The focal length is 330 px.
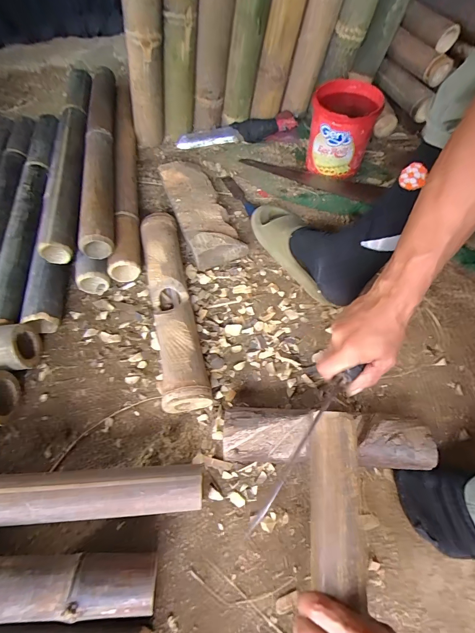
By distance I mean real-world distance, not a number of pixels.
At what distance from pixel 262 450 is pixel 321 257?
0.311 metres

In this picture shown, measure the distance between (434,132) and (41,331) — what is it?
2.253ft

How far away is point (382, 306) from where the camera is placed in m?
0.373

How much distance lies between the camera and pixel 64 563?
36.8 cm

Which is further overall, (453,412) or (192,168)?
(192,168)

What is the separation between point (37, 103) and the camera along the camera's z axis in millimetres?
1033

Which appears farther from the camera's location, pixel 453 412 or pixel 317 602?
pixel 453 412

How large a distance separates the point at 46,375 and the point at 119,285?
0.209 m

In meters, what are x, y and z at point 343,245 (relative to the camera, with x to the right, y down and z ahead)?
(0.170, -0.114, 0.520)

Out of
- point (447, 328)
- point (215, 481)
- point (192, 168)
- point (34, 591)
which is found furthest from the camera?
point (192, 168)

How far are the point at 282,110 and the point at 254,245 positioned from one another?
46.8 cm

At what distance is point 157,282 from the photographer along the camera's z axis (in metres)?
0.594

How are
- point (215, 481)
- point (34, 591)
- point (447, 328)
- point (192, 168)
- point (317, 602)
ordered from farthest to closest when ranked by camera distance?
1. point (192, 168)
2. point (447, 328)
3. point (215, 481)
4. point (34, 591)
5. point (317, 602)

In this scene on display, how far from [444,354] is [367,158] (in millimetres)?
535

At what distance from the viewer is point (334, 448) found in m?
0.377

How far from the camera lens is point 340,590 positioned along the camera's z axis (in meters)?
0.310

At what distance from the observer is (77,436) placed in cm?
50.3

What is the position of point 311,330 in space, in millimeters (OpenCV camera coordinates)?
(132, 25, 575)

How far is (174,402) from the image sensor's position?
0.476 m

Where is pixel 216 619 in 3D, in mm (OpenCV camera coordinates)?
(-25, 359, 385)

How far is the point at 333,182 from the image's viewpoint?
0.769 metres

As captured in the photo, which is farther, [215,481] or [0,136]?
[0,136]

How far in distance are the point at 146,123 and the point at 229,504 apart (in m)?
0.837
